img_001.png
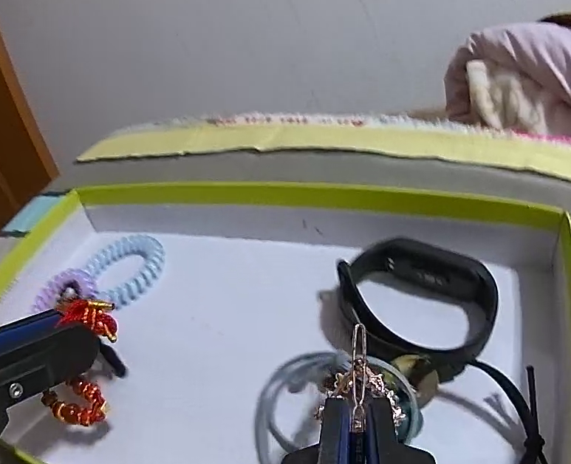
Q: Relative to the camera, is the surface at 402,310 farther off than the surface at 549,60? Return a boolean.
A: false
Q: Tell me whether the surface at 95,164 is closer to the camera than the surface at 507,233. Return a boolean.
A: false
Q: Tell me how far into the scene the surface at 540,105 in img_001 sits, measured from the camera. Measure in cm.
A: 44.2
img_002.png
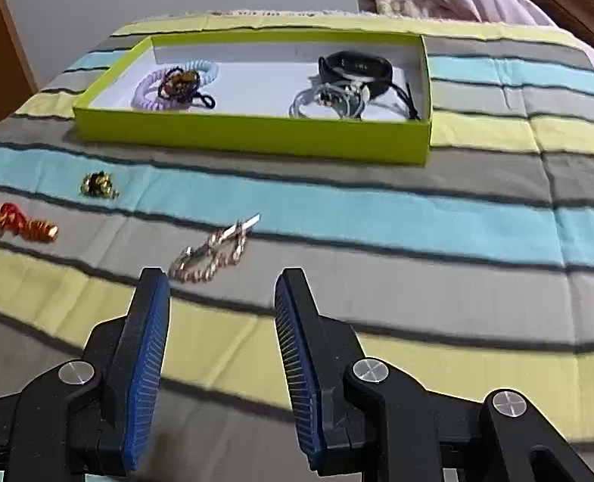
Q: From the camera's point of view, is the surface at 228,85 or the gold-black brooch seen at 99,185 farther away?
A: surface at 228,85
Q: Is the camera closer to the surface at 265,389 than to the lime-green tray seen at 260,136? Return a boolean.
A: true
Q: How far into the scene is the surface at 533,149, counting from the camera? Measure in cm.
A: 30.5
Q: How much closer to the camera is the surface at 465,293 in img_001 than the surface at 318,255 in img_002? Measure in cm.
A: 9.0
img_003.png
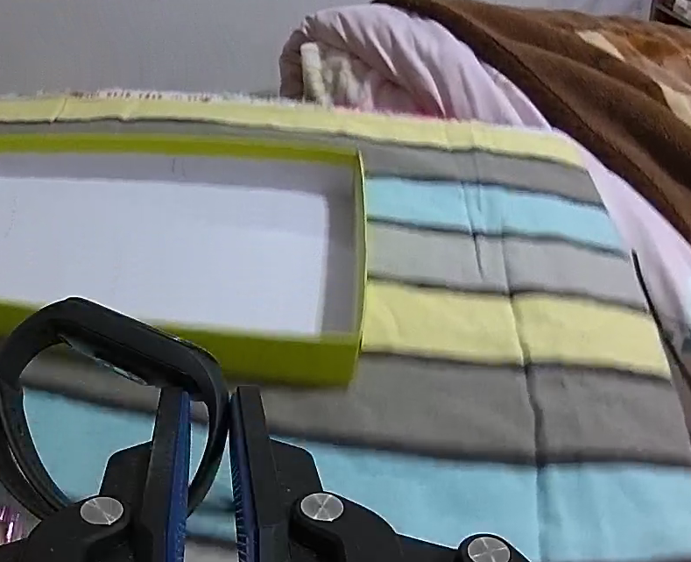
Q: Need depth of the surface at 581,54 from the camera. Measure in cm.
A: 62.3
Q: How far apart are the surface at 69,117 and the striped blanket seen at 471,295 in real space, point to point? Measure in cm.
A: 35.5
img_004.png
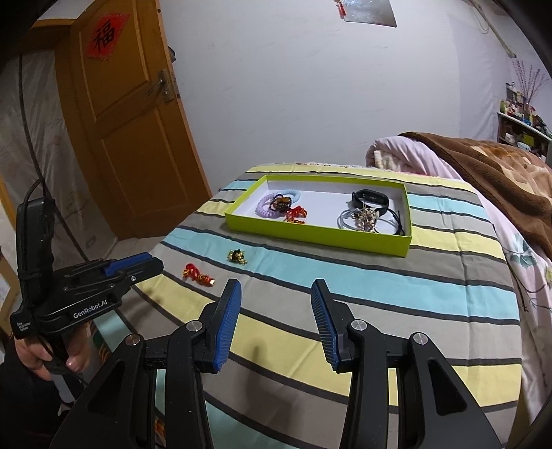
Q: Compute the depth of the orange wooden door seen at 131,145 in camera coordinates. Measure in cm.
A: 96.9
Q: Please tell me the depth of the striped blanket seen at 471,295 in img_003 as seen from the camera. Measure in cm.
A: 29.0
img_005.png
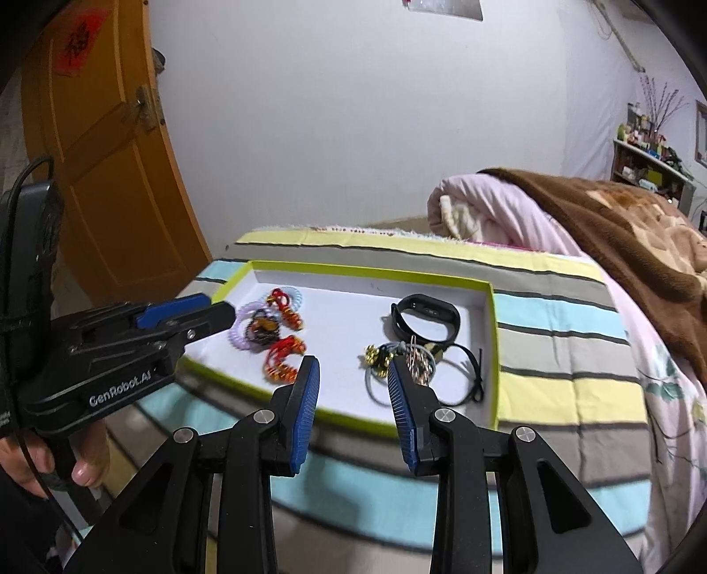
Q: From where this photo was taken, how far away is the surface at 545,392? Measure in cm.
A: 17.2
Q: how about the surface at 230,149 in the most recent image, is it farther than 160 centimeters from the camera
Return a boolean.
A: false
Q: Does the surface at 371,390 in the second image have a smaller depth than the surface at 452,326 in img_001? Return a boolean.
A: true
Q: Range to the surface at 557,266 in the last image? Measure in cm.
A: 28.3
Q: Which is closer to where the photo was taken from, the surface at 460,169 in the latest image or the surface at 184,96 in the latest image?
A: surface at 184,96 in the latest image
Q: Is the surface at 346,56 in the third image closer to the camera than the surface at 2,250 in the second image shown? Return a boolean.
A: false
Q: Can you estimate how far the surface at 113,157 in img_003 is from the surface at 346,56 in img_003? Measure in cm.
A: 42.9
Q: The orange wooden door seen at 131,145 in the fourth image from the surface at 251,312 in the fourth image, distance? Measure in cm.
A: 125.9
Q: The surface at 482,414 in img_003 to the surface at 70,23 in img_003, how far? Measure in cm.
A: 126.7
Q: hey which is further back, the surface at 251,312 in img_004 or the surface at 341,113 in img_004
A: surface at 341,113 in img_004
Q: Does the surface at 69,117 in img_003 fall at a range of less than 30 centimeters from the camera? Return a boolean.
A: false
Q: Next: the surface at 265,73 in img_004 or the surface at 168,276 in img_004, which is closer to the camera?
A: surface at 168,276 in img_004
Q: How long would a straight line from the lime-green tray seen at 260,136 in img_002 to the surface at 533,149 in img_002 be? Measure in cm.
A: 20.0
